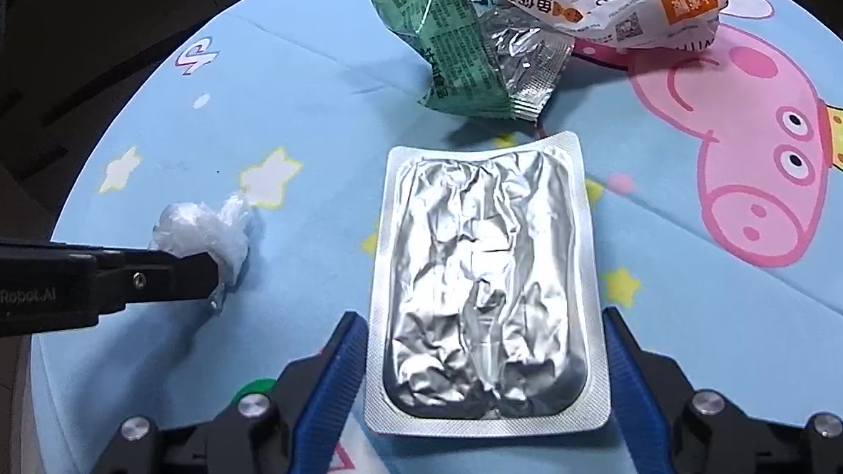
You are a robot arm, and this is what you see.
Query: What's the distance from my viewpoint to the round desk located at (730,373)?
1. 118 mm 2. 72 mm
Result: 1.
Query: Before I do anything, I need to know how wide the foil tray is.
1. 134 mm 2. 65 mm
Result: 2.
Query: What's the z-distance of the foil tray from the camera?
1. 120 mm 2. 65 mm
Result: 1.
Query: Measure how far the round desk and the foil tray located at (485,288) are from each other.
1. 210 mm 2. 85 mm 3. 329 mm 4. 133 mm
Result: 2.
